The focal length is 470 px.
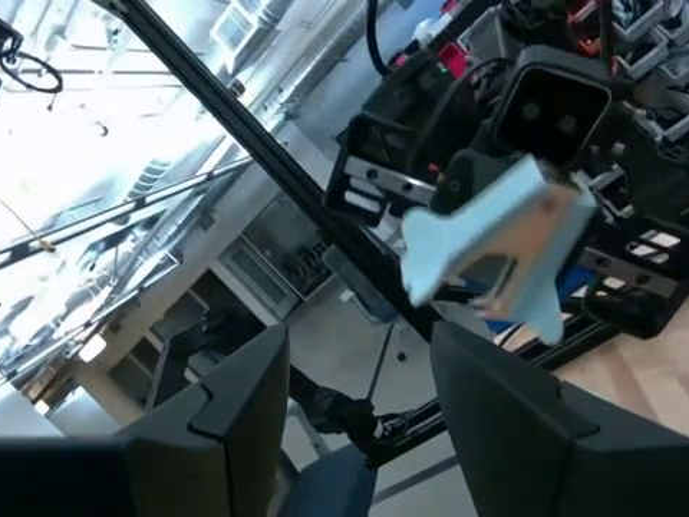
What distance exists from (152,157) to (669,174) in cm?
492.8

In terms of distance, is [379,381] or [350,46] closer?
[379,381]

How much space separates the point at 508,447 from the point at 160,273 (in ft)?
19.771

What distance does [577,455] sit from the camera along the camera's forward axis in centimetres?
5.8

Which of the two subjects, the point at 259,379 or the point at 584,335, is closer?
the point at 259,379

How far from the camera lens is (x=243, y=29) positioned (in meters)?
4.081

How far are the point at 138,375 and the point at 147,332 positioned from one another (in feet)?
1.713

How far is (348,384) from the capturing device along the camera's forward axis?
3.799 meters

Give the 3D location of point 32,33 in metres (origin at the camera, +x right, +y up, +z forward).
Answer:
(-1.869, 1.346, 2.657)

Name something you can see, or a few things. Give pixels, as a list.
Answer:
- remover [500,244]

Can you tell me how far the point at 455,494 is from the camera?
197.7cm

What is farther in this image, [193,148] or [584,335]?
[193,148]

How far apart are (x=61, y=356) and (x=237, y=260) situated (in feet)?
7.826

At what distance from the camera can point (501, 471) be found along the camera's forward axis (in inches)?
3.00

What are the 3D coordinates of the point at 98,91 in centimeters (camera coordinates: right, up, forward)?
(-193.5, 131.4, 353.0)

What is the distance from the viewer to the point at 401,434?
0.831 m

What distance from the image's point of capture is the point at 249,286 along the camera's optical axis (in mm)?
5694

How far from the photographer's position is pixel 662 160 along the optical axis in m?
0.579
